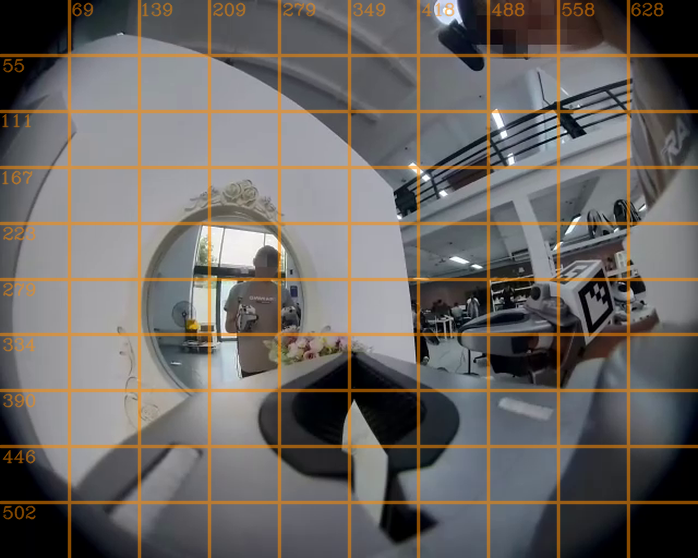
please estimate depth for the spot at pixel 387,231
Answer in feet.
3.1
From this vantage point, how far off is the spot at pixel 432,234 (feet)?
9.3
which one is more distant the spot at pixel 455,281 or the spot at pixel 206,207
spot at pixel 455,281
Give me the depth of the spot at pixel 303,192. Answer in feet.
2.0
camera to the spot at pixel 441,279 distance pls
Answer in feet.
17.3
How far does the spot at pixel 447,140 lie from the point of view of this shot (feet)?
8.8
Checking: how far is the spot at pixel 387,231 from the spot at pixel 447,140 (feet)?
12.2
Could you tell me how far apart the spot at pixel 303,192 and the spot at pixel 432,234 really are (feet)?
9.2
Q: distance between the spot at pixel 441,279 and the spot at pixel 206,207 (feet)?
19.8
